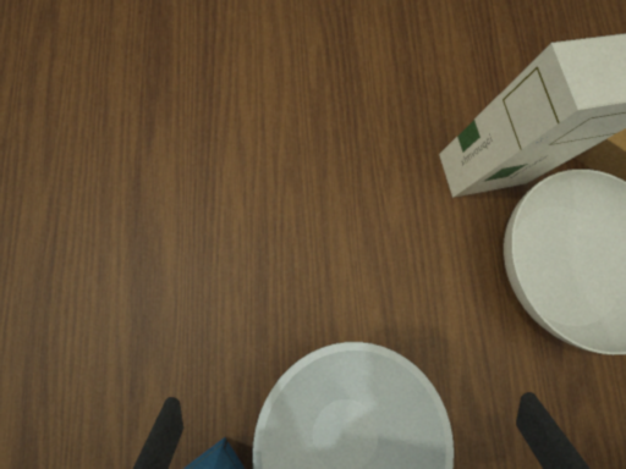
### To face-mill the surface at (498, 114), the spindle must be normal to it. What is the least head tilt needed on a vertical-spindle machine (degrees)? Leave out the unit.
90

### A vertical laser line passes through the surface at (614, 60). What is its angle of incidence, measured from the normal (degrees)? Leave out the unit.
0

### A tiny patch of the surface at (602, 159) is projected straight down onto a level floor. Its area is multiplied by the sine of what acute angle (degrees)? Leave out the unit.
0

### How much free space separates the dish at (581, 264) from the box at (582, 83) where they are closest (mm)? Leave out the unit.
5

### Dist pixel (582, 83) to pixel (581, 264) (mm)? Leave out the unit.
163

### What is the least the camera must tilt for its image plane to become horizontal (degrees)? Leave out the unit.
15

